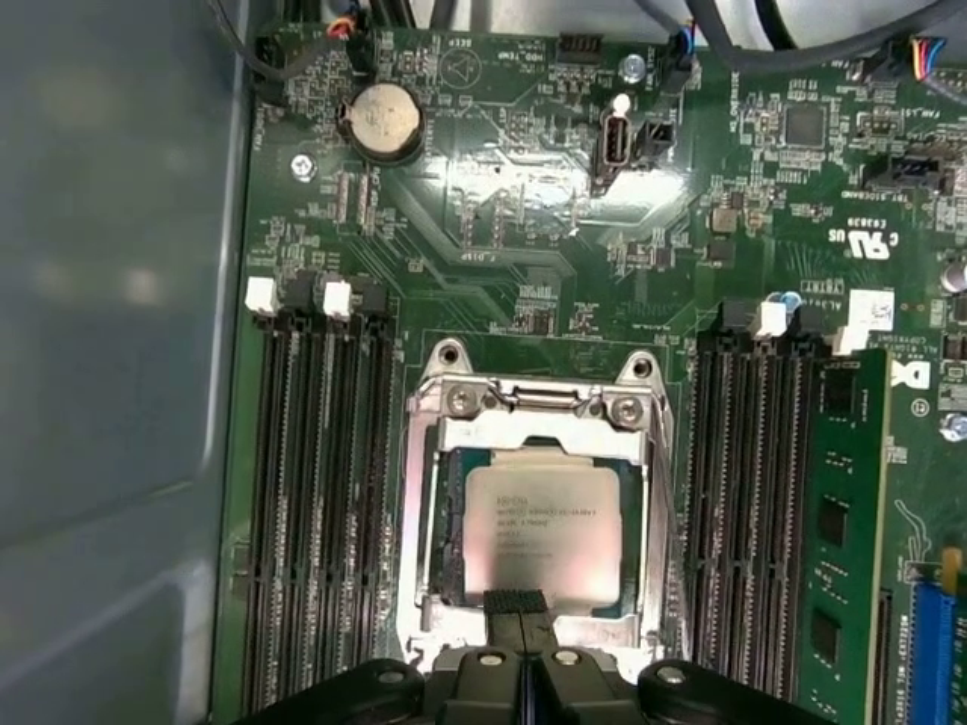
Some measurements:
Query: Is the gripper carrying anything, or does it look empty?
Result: It looks empty, with its tip over the processor's edge
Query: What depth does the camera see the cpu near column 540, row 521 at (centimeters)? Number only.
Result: 15.6
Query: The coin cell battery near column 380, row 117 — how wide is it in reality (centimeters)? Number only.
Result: 2.4
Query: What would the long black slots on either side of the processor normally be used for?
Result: Holding memory modules
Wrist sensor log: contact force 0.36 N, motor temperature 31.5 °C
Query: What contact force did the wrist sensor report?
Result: The wrist sensor reported a contact force of 0.36 N.
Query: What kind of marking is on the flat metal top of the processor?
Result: It has several lines of small printed text on it.
